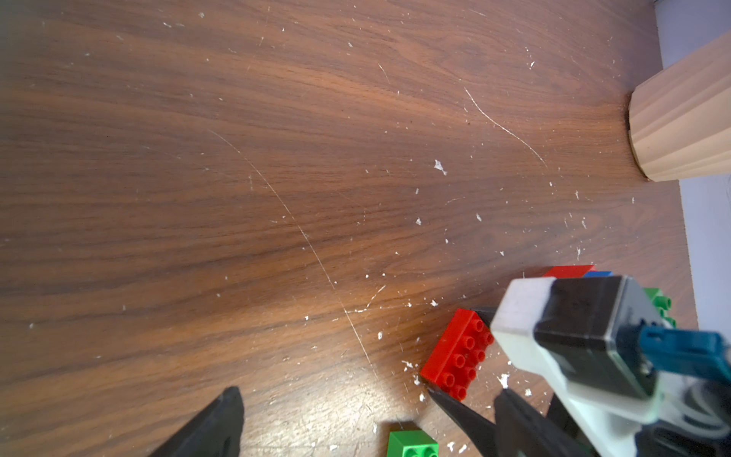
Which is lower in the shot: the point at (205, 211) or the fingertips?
The fingertips

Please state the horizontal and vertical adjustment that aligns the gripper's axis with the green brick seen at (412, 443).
Right: 0.033 m and down: 0.114 m

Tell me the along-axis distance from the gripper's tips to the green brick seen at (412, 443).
0.040 m

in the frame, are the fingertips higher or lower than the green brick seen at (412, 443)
Higher

